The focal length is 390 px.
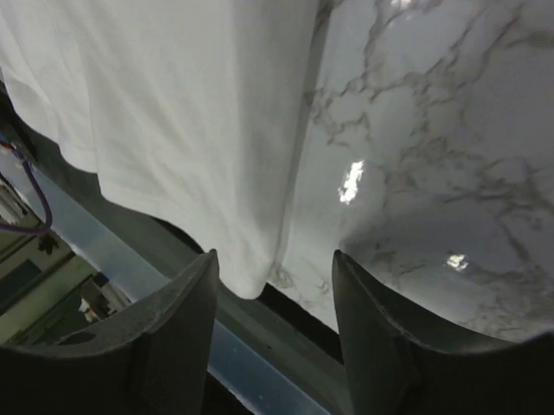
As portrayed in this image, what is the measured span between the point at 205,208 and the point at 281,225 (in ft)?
0.15

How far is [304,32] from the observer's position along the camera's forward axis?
8.8 centimetres

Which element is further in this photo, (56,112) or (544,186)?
(56,112)

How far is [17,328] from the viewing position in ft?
15.12

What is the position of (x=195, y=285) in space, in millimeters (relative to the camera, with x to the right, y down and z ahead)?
(-22, 21, 107)

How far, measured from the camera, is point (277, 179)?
0.13m

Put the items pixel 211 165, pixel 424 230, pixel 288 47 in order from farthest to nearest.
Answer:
pixel 211 165, pixel 424 230, pixel 288 47

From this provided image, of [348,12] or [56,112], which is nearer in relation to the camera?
[348,12]

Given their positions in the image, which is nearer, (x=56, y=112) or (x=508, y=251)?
(x=508, y=251)

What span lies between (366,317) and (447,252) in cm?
3.7

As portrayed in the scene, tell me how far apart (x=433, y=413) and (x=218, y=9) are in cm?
10.0

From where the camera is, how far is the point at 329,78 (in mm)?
98

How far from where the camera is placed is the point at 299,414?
0.41m

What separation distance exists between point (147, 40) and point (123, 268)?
1.473 feet

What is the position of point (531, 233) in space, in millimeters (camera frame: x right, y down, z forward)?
(59, 6, 90)

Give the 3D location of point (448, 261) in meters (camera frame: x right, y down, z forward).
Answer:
(0.050, 0.016, 0.115)

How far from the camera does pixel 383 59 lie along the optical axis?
8.5 centimetres

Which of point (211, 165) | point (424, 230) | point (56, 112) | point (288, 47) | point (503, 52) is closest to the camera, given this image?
point (503, 52)

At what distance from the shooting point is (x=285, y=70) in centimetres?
9.5

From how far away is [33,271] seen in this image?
500.1 cm

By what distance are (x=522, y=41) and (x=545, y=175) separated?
0.093ft

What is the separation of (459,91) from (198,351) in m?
0.09

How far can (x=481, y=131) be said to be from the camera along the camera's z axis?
81 millimetres
